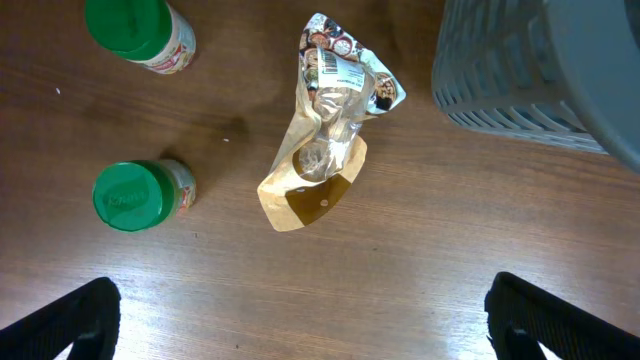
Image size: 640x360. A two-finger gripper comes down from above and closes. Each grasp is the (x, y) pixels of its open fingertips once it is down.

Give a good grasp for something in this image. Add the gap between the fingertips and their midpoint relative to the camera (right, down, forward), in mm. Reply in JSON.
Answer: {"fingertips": [[134, 150], [158, 234]], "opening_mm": 87, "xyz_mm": [-173, 12, 320]}

